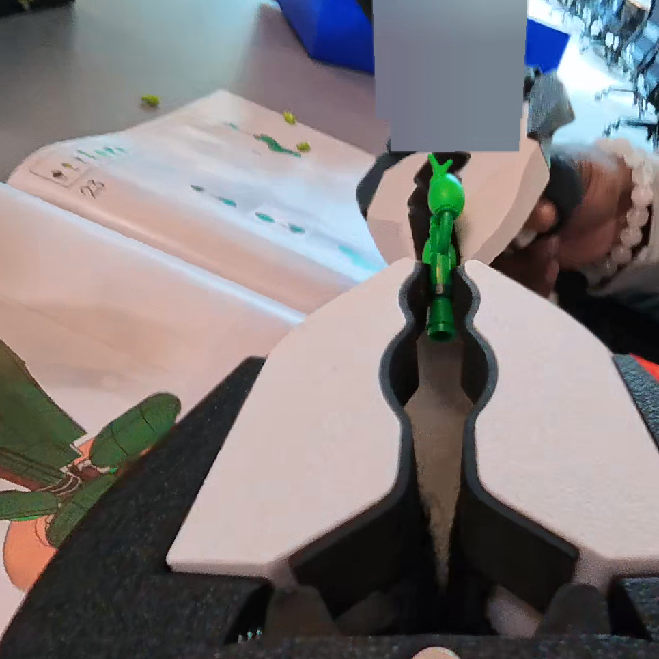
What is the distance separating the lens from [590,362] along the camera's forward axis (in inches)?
3.40

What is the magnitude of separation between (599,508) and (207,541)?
0.159ft

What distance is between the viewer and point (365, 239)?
304 millimetres

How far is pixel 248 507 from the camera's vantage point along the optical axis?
7.5 cm

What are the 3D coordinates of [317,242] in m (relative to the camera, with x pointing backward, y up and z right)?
(-0.285, 0.046, -0.003)

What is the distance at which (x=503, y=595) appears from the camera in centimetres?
16.9

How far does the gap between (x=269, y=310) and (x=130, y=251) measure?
0.190 feet

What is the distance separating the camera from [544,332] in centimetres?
9.5

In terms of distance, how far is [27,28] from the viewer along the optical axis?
37.9cm

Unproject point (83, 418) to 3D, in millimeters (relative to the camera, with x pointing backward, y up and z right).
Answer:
(-184, -25, -70)

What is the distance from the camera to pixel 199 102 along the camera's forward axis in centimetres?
37.2

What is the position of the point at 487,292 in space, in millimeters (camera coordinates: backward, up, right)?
(-108, 8, 33)

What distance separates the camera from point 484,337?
96 millimetres

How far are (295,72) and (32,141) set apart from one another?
0.830ft

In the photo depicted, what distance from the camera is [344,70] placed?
0.520m
